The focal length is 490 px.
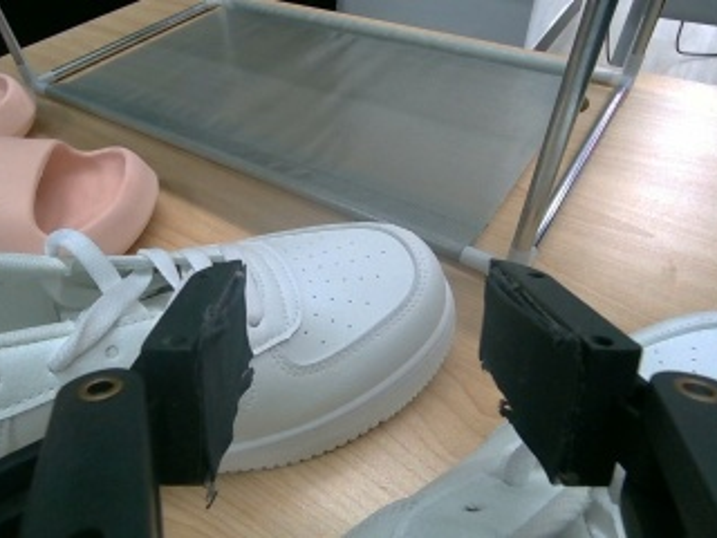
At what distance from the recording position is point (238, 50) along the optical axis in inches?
19.41

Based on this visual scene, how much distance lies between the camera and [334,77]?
0.444 m

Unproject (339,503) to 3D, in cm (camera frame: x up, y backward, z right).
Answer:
(-9.5, -19.7, -0.8)

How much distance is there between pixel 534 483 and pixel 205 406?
0.071m

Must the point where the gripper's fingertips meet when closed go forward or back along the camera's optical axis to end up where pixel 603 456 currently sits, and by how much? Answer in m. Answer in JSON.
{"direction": "back", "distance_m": 0.037}

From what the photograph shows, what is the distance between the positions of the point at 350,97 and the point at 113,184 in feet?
0.694

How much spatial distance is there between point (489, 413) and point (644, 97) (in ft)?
1.054

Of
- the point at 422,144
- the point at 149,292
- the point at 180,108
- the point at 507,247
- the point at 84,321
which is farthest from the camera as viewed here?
the point at 180,108

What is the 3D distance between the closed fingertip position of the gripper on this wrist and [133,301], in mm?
93

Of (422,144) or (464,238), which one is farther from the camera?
(422,144)

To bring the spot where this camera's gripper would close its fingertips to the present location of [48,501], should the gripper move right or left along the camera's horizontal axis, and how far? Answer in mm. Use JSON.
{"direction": "left", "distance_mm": 32}

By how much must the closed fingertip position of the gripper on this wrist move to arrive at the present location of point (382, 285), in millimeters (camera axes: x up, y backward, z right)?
(0, -88, 9)

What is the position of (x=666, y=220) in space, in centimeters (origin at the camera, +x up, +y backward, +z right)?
(3.0, -31.0, 18.7)

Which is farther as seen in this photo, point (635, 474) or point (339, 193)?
point (339, 193)

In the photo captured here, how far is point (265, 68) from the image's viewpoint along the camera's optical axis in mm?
462

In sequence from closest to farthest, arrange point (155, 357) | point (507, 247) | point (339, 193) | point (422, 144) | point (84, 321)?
1. point (155, 357)
2. point (84, 321)
3. point (507, 247)
4. point (339, 193)
5. point (422, 144)

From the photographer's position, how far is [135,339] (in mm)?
148

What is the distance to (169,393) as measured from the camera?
0.229 feet

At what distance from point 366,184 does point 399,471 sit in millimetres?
192

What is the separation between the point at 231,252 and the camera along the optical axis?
0.198m

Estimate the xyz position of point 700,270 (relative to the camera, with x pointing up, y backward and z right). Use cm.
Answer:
(-0.1, -28.2, 18.8)

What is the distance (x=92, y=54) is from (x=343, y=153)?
1.085ft

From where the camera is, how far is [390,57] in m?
0.467

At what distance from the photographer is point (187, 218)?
0.320 m

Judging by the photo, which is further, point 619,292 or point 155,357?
point 619,292

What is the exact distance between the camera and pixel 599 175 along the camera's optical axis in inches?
13.40

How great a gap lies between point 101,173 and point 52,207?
1.47 inches
